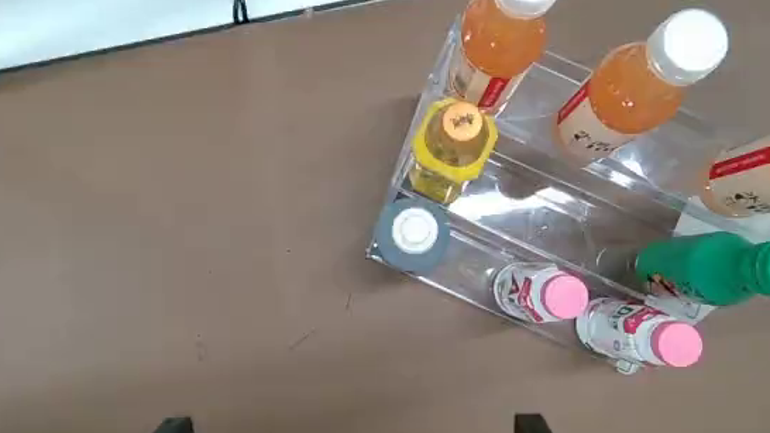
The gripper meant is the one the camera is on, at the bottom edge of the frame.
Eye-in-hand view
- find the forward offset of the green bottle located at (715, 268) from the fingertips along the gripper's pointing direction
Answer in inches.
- Close to 11.9 in.
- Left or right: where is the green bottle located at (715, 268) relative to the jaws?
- Should be right.
